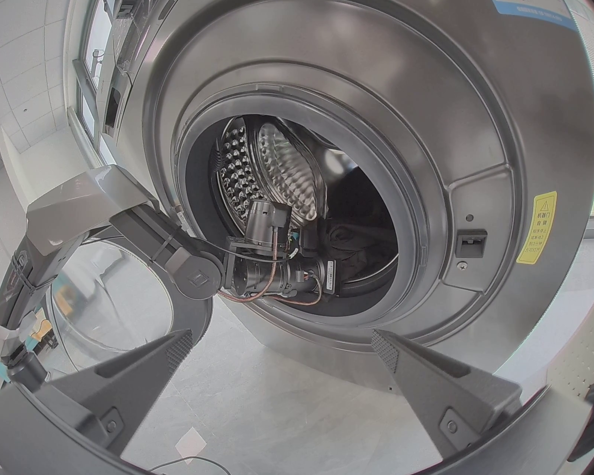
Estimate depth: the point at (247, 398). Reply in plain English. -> About 18.3in.
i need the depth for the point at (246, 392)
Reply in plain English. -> Approximately 19.0in.
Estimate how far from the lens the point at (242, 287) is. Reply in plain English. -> That's 8.9in.
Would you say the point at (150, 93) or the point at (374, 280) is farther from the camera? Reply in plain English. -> Farther: the point at (374, 280)
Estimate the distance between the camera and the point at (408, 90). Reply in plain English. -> 3.2in.
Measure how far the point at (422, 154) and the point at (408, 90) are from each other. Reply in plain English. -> Straight line: 1.5in.
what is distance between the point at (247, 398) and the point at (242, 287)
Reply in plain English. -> My estimate is 19.5in.
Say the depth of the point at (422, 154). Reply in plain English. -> It's roughly 4.0in from the lens.
